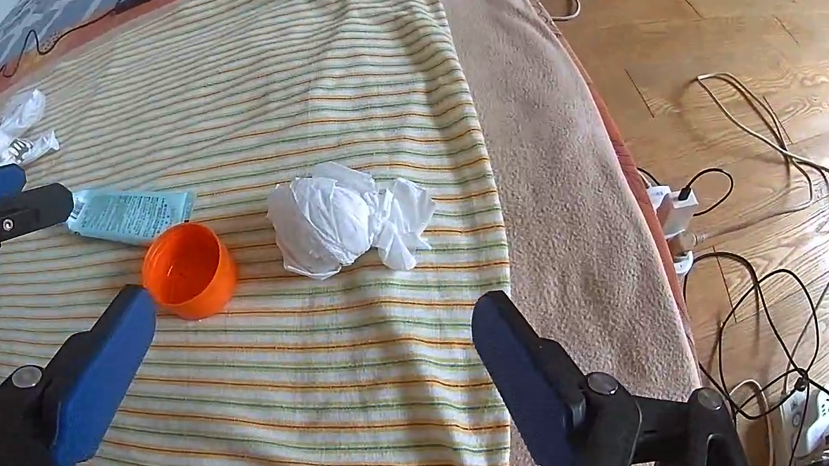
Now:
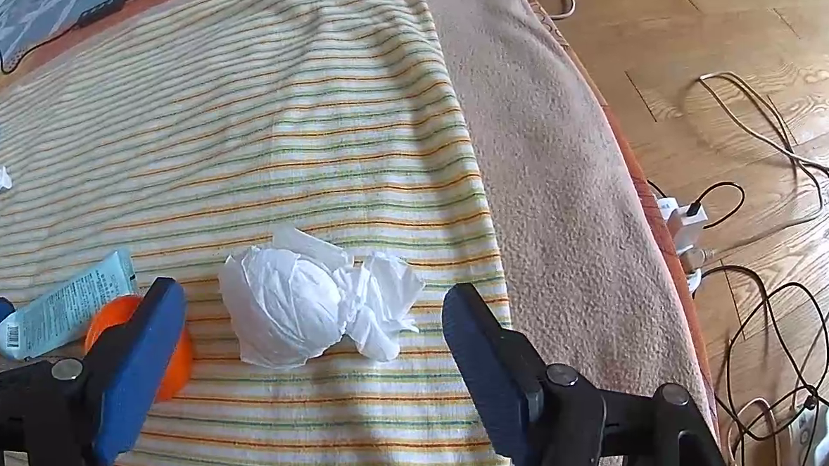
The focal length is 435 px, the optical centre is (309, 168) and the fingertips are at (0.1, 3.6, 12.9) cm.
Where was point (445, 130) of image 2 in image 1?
[452, 95]
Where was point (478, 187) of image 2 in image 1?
[479, 139]
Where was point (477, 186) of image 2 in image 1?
[478, 138]
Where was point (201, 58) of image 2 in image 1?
[243, 37]
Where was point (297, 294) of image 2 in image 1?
[336, 207]
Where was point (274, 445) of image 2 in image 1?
[309, 347]
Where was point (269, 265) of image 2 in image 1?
[313, 186]
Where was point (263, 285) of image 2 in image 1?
[308, 200]
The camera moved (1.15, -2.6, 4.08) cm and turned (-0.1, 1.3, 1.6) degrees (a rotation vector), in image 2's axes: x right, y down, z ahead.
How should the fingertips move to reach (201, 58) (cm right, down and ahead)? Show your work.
In image 1: (243, 37)
Lens distortion: too large to triangulate
Estimated depth: about 28.4 cm
Right of the camera: about -7.4 cm
Down from the camera: about -7.5 cm
Offset = (right, down, depth) - fingertips = (-7.4, -7.5, 28.4) - (0.1, 3.6, 12.9) = (-7.5, -11.1, 15.5) cm
If I closed now, would that point be between the fingertips? no
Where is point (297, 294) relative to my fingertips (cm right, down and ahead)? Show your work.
In image 1: (336, 207)
Lens distortion: small
Without the rotation = (336, 207) rotated by (0.1, -1.3, -1.6) degrees = (327, 206)
Disparity in y = 206 - 294 = -88 px
Pixels from centre = 206 - 168 = 38 px
Depth = (focal length * move down - pixels from centre * move ahead) / disparity = (435 * (-2.6) - 38 * 4.08) / (-88) = (-1131 - 155.04) / (-88) = -1286.04 / (-88) = 14.6 cm
Right of the camera: about -0.4 cm
Down from the camera: about 4.4 cm
Offset = (right, down, depth) - fingertips = (-0.4, 4.4, 14.6) - (0.1, 3.6, 12.9) = (-0.5, 0.8, 1.7) cm
If I closed now, would that point be between the fingertips? maybe
